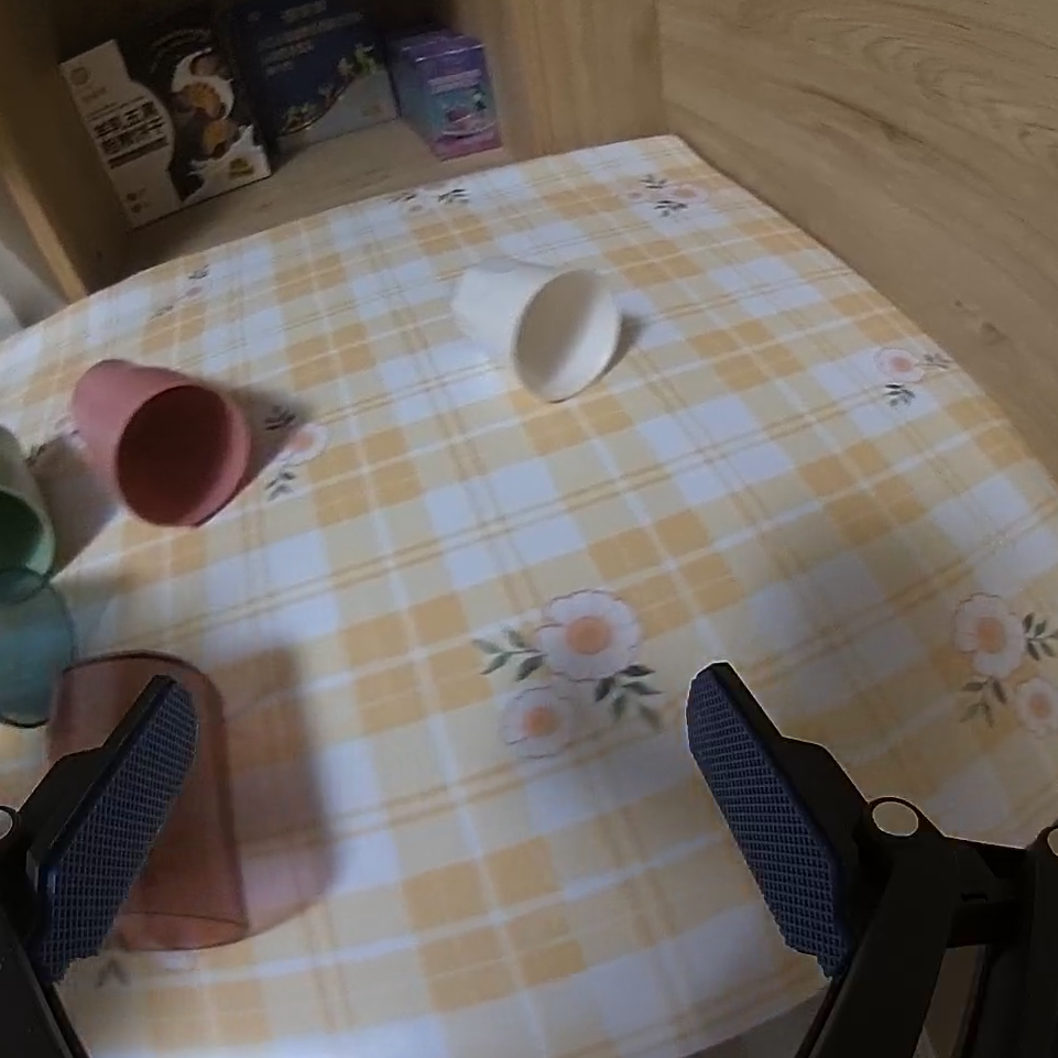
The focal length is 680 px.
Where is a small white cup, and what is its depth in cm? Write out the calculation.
Position in the image: (547, 326)
Endpoints: (483, 262), (605, 371)
Span in pixels = √((605 - 483)² + (371 - 262)²) = 164 px
Physical span ≈ 8.2 cm
Distance from the camera = focal length · physical span / span in pixels = 680 · 8.2 / 164 = 34.0 cm
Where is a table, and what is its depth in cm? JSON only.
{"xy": [778, 480], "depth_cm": 27.3}
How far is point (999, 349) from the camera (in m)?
0.260
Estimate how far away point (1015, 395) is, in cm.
25.7
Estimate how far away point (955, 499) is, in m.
0.246
